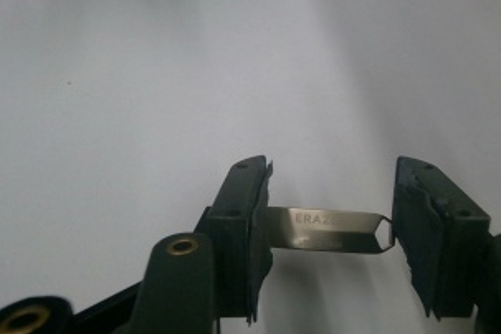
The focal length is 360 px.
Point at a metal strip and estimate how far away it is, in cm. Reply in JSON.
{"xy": [326, 230], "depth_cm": 9.4}
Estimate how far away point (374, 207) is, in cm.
13.2
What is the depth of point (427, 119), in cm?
15.5
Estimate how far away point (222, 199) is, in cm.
8.0
